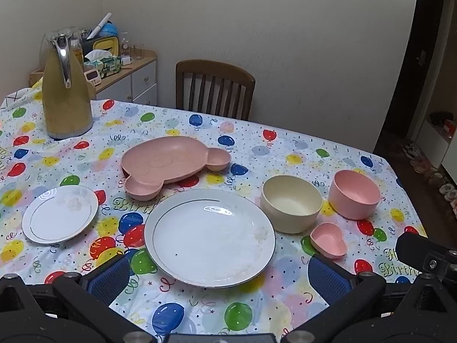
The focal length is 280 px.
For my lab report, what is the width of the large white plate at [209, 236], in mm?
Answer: 198 mm
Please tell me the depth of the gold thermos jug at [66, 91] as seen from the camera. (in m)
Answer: 0.59 m
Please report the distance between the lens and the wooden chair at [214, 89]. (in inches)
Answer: 54 in
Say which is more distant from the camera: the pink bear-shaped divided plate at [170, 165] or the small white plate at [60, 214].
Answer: The pink bear-shaped divided plate
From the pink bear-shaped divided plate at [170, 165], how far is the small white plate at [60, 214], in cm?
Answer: 26 cm
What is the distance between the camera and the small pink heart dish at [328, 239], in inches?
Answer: 18 in
